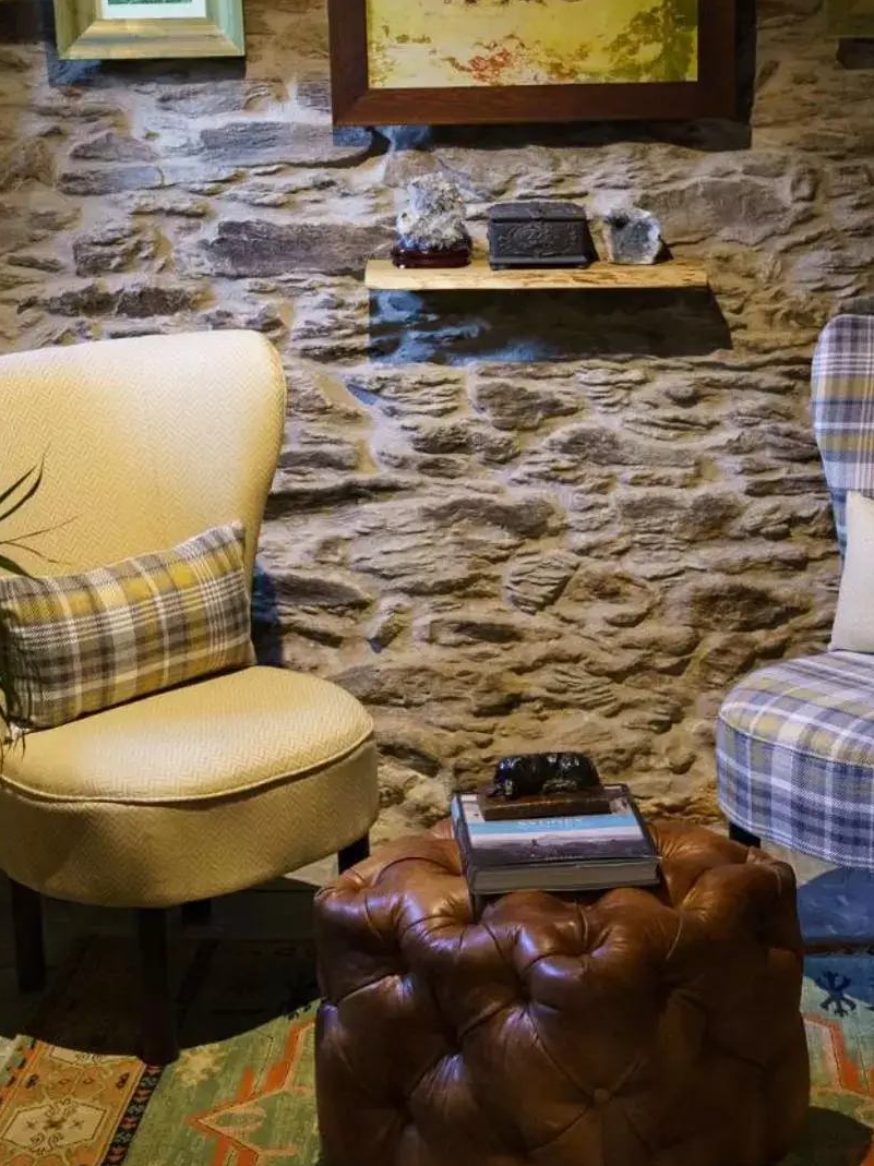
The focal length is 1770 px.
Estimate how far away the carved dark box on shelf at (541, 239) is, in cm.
366.6
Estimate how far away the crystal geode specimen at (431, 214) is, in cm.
368.6
